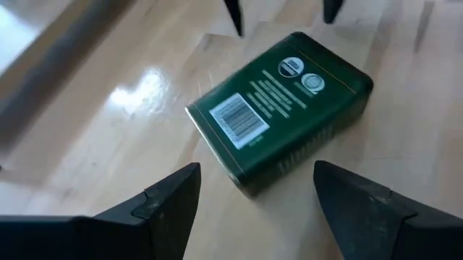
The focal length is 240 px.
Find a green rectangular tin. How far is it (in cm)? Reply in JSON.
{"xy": [293, 97], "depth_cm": 11.0}
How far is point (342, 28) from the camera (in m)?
0.17
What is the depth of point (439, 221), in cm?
5.5
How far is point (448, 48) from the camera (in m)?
0.14
